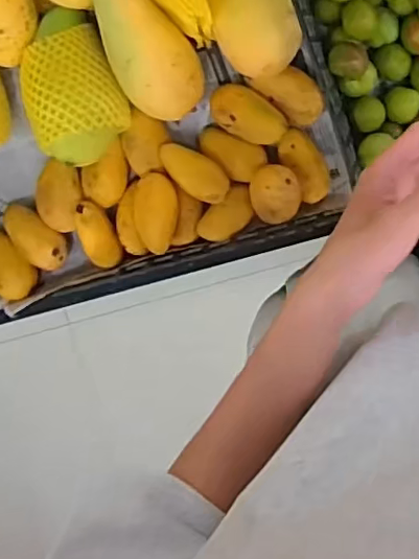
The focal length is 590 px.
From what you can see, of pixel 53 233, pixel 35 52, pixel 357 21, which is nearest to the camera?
pixel 357 21

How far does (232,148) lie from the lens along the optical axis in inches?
23.36

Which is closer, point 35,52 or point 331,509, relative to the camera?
point 331,509

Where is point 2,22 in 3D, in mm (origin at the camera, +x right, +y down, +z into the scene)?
(-195, -246, 554)

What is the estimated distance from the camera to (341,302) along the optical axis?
375 mm

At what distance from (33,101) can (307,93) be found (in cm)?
26.3

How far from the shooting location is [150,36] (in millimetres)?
505

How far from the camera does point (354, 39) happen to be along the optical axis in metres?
0.516

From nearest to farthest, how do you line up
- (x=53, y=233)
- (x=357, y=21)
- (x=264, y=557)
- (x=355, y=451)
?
(x=264, y=557) → (x=355, y=451) → (x=357, y=21) → (x=53, y=233)

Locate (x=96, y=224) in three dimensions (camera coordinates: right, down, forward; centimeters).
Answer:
(-11.4, -6.1, 62.2)

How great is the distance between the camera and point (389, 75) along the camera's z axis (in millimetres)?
546

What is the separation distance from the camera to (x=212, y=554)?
1.132ft

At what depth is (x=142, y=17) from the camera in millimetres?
501

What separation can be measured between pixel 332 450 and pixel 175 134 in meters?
0.377

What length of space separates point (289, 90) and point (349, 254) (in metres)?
0.243

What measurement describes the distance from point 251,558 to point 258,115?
375mm

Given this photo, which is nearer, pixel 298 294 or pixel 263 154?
pixel 298 294

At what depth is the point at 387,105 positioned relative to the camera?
557 millimetres

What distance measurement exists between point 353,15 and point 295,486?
0.398 metres

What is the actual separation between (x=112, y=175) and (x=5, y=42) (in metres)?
0.162

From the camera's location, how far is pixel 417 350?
406mm

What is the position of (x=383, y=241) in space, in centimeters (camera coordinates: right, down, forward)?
(11.0, -2.4, 35.9)

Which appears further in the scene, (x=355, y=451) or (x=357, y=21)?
(x=357, y=21)
